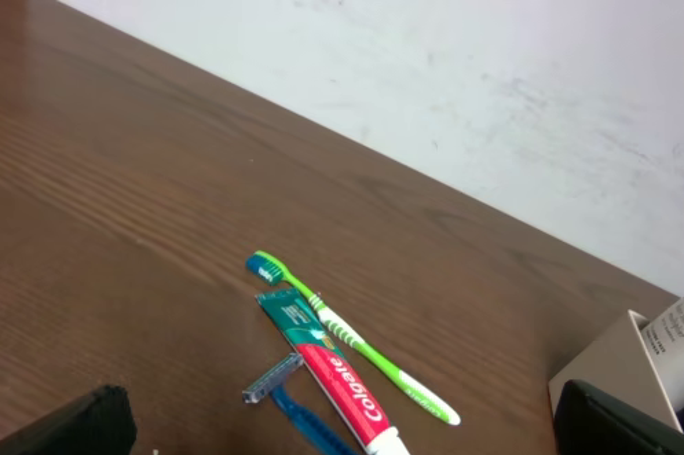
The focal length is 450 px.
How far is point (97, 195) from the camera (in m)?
0.337
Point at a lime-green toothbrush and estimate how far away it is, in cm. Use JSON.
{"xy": [264, 263], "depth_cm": 33.6}
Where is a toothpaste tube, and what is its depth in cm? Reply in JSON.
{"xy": [282, 303], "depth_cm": 30.8}
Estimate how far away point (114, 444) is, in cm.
9.3
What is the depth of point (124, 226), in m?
0.324
